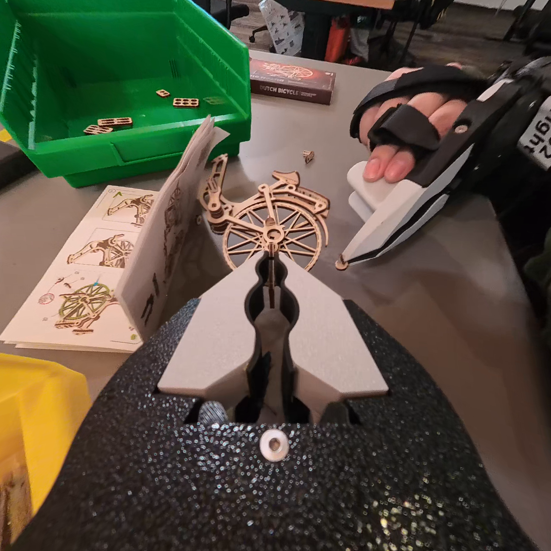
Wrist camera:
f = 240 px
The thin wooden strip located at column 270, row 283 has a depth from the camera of 0.14 m.
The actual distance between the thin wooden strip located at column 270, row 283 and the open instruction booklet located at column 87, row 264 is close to 0.16 m.
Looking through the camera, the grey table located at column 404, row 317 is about 0.20 m away.
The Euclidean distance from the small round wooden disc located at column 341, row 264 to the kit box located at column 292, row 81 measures 0.39 m.
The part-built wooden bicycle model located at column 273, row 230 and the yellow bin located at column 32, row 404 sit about 0.15 m from each other.
